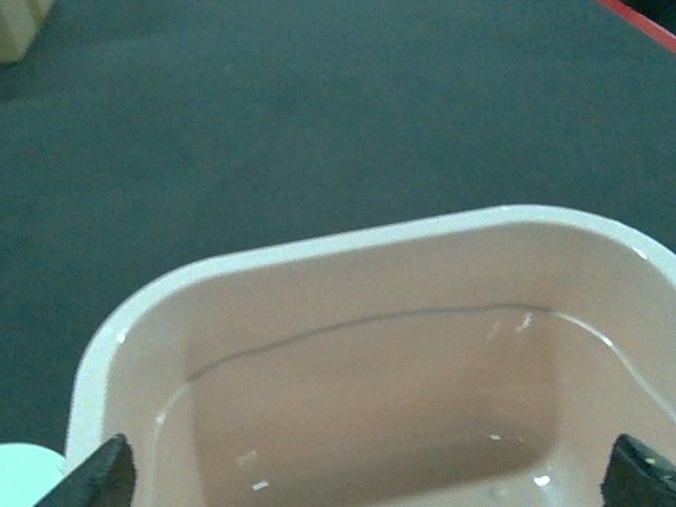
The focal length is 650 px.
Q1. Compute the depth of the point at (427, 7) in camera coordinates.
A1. 986 millimetres.

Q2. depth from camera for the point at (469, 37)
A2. 890 millimetres.

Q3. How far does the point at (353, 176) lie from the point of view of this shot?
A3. 632 millimetres.

